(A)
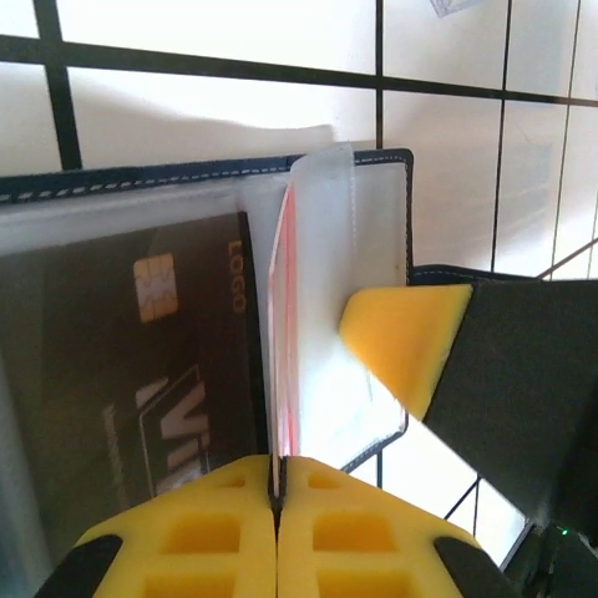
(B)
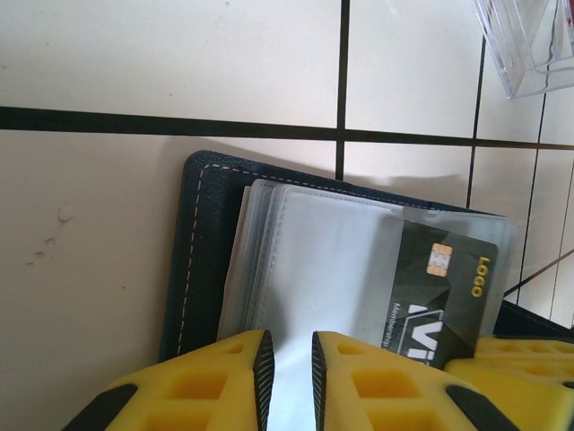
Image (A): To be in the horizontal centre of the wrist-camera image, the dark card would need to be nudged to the right.
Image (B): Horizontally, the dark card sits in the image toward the right.
